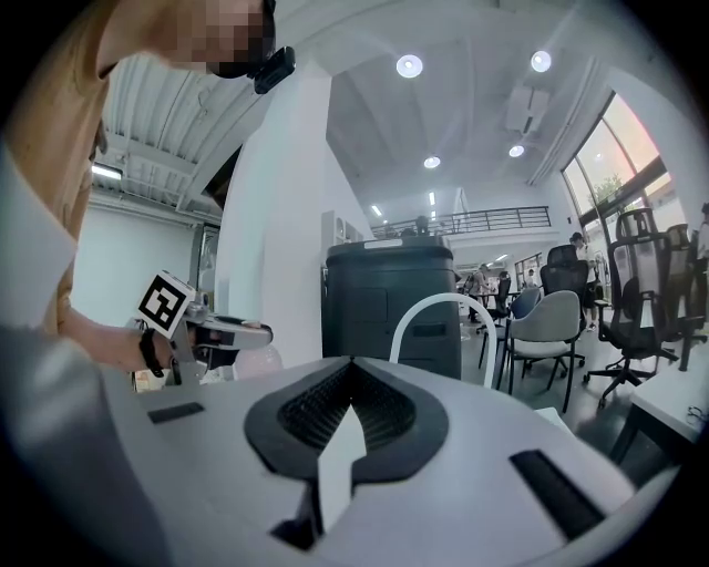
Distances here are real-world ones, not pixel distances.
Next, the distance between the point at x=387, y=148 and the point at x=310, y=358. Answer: ~511.9 centimeters.
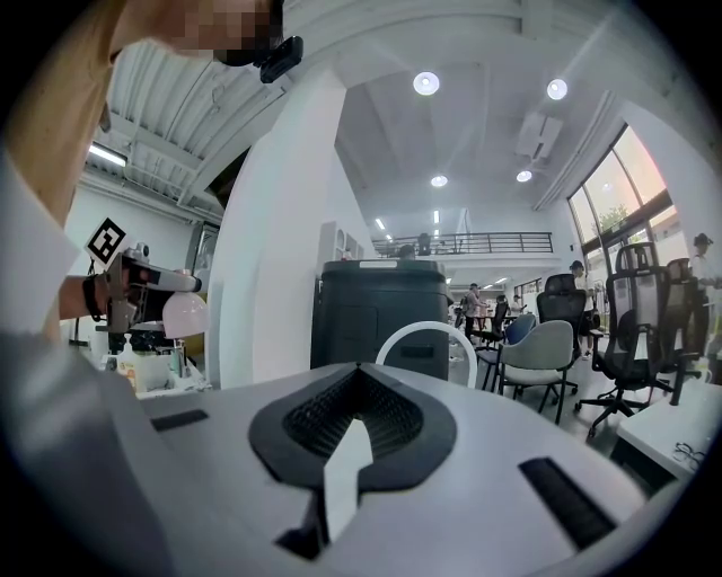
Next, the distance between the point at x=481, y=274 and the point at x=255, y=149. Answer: ~582.7 centimeters.
